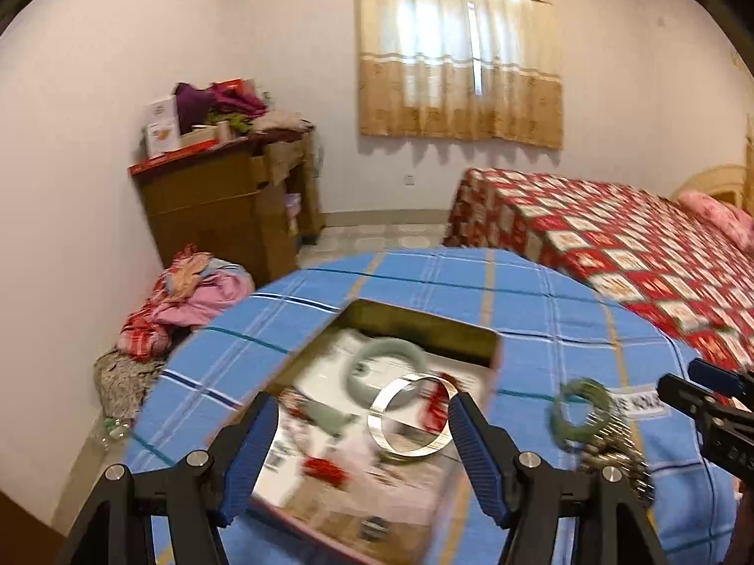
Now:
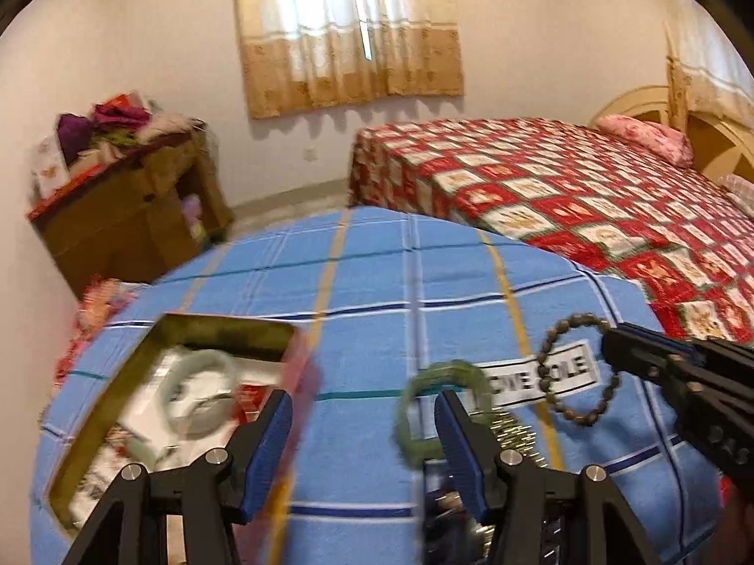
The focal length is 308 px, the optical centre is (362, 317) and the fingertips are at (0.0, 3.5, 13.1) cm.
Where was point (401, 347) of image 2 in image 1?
[546, 366]
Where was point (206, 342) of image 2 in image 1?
[384, 332]
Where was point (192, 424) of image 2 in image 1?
[392, 400]
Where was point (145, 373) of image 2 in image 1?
[324, 347]
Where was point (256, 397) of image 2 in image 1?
[450, 384]
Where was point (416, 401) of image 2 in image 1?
[565, 404]
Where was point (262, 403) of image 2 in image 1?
[461, 390]
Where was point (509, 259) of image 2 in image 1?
[616, 318]
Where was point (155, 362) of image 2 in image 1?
[334, 339]
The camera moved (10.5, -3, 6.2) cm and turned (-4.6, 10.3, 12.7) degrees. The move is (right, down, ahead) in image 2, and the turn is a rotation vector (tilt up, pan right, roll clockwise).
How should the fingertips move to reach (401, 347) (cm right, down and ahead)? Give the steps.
In image 1: (546, 366)
Lens distortion: too large to triangulate
Depth by eye ≈ 22.1 cm
Right of the camera = (x - centre x) × depth / focal length = (401 - 362) × 22.1 / 308 = 2.8 cm
Down from the camera = (y - centre y) × depth / focal length = (347 - 317) × 22.1 / 308 = 2.2 cm
From the fingertips = (right, down, depth) - fingertips = (2.8, 2.2, 22.1) - (0.0, 3.5, 13.1) = (2.8, -1.3, 9.0) cm
If I closed now, would that point be between the fingertips? no
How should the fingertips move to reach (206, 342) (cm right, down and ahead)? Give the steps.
In image 1: (384, 332)
Lens distortion: too large to triangulate
Depth by eye ≈ 23.3 cm
Right of the camera ≈ -13.0 cm
Down from the camera ≈ 2.1 cm
From the fingertips = (right, down, depth) - fingertips = (-13.0, 2.1, 23.3) - (0.0, 3.5, 13.1) = (-13.0, -1.4, 10.2) cm
If I closed now, would that point be between the fingertips? no
